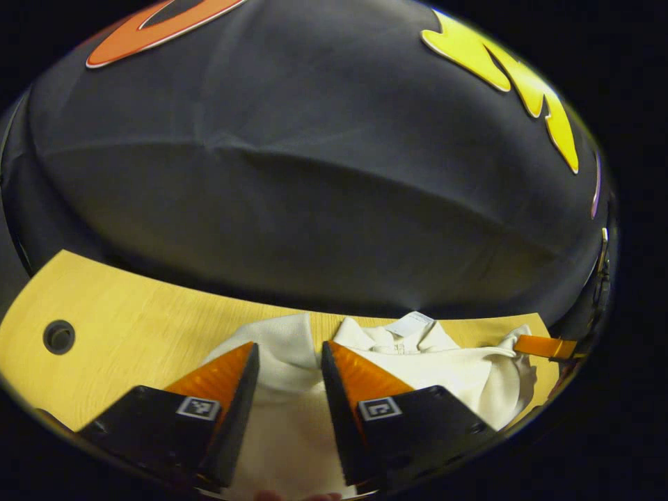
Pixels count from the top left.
(1) Hey, which is nearer the camera, the point at x=438, y=294 or the point at x=168, y=239?
1. the point at x=438, y=294
2. the point at x=168, y=239
Solution: 2.
(2) I want to know how far the point at x=403, y=265 is from the camera.
1. 0.148 m
2. 0.086 m
3. 0.254 m
Solution: 3.
(3) Estimate the true distance between the point at x=168, y=239 and the point at x=403, y=265.
1. 0.273 m
2. 0.133 m
Solution: 1.
(4) Compute the depth of the point at x=425, y=322 in camera coordinates.
1. 0.091 m
2. 0.196 m
3. 0.287 m
4. 0.133 m
Solution: 3.
